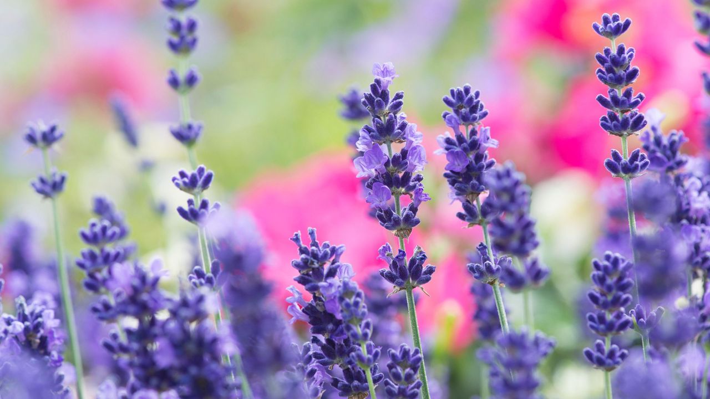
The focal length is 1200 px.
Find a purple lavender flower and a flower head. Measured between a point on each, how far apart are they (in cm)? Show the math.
Purple lavender flower: at (253, 307), depth ≈ 35.4 cm
Flower head: at (199, 211), depth ≈ 37.4 cm
Gap across the image ≈ 3.4 cm
Depth gap = 37.4 - 35.4 = 2.0 cm
Straight-line distance = √(gap across the image² + depth gap²) = √(3.4² + 2.0²) = 3.9 cm
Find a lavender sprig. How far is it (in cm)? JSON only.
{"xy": [620, 118], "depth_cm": 38.3}
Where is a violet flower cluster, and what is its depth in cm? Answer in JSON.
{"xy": [388, 160], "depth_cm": 37.4}
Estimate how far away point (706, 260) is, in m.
0.371
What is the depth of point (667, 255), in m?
0.325
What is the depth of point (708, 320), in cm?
36.4
